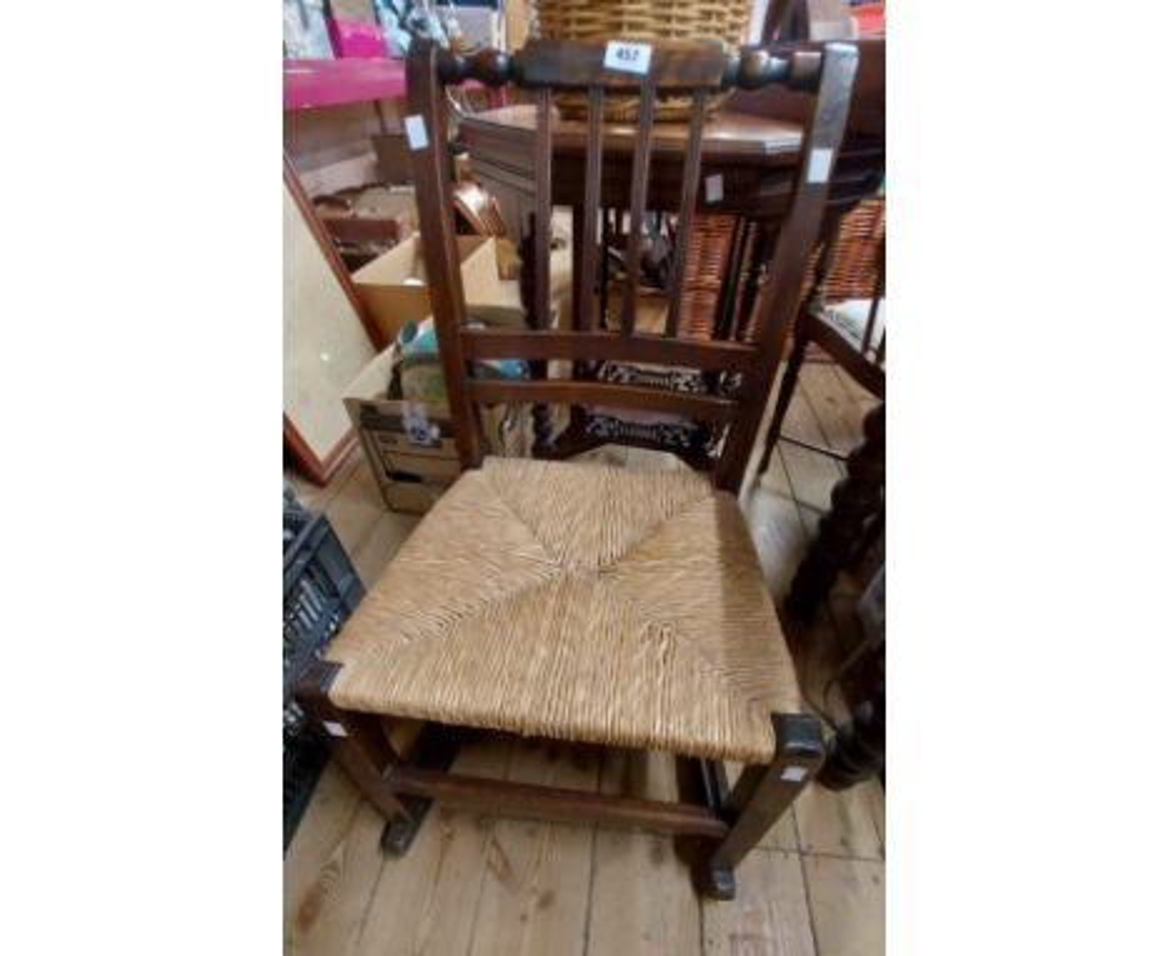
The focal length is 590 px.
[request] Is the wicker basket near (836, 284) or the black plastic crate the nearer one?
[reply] The black plastic crate.
